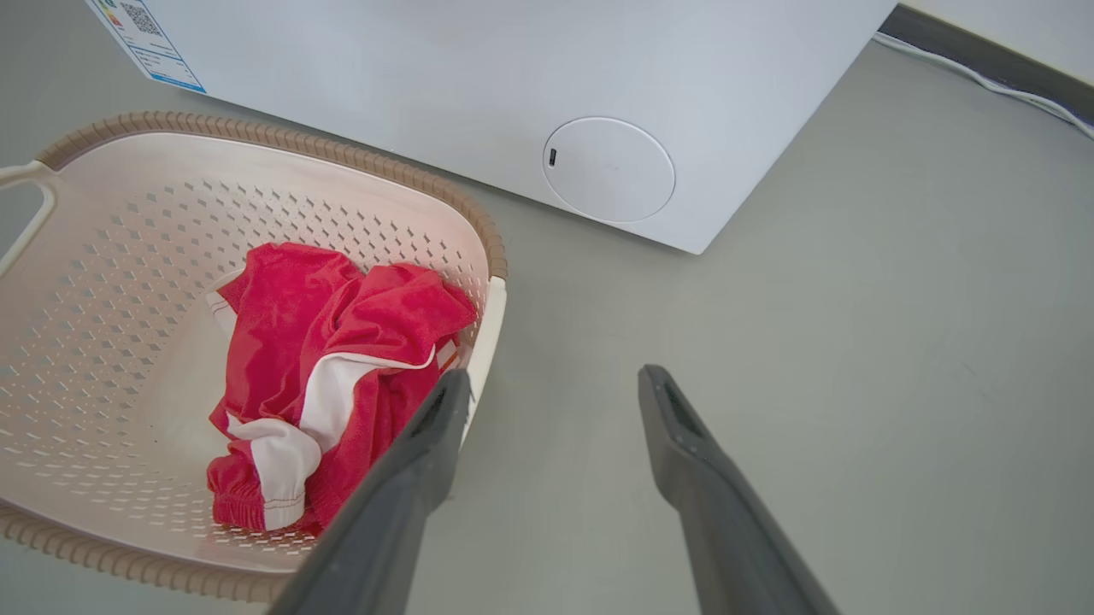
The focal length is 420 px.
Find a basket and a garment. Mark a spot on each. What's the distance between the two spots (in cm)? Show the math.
Basket: at (176, 189), depth ~ 28.1 cm
Garment: at (344, 334), depth ~ 26.4 cm
Offset in the image plane ~ 16.2 cm
Depth offset = 28.1 - 26.4 = 1.7 cm
Straight-line distance = sqrt(offset in the image plane**2 + depth offset**2) = sqrt(16.2**2 + 1.7**2) = 16.3 cm
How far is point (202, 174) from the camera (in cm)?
27.7
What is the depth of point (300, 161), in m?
0.260
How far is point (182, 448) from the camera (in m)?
0.325
